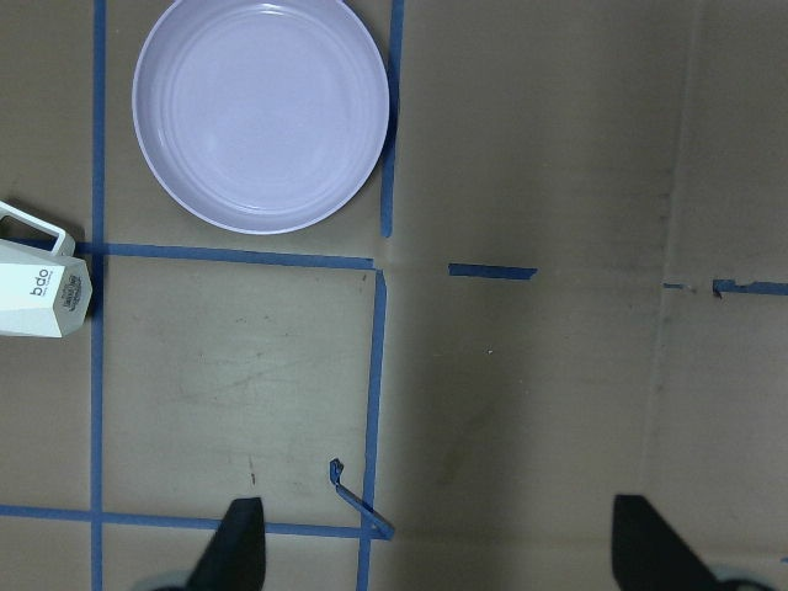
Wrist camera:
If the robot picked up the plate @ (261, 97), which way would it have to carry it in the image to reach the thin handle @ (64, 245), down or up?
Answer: down
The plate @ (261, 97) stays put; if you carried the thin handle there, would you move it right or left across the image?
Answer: right
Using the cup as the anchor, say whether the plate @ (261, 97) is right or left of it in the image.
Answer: right
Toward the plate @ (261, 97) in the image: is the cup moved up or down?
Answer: up
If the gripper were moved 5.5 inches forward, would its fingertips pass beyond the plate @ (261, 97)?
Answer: no
